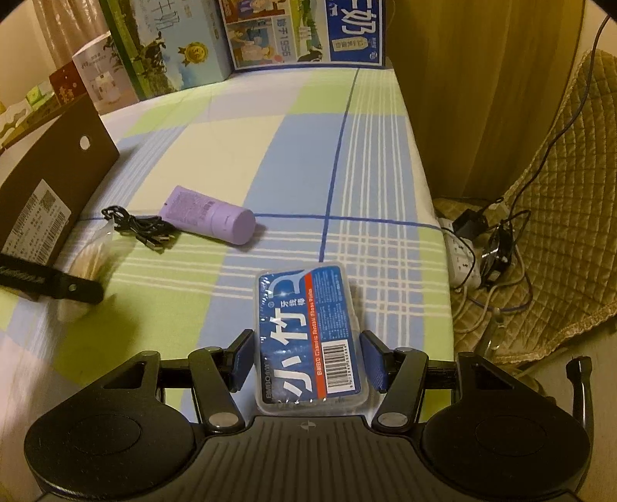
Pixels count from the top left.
[request] Which of point 536,143 and point 380,66 is at the front, depth-wise?
[reply] Point 380,66
[request] What's the camera's distance to point 96,307? No need to be exact.
[reply] Around 20 centimetres
[request] If you measured from the camera, would point 479,64 or point 475,475 be closer?
[reply] Point 475,475
[request] What's the as-the-crow-flies distance from point 329,48 to point 475,475? No need to be exact.
[reply] Around 53 centimetres
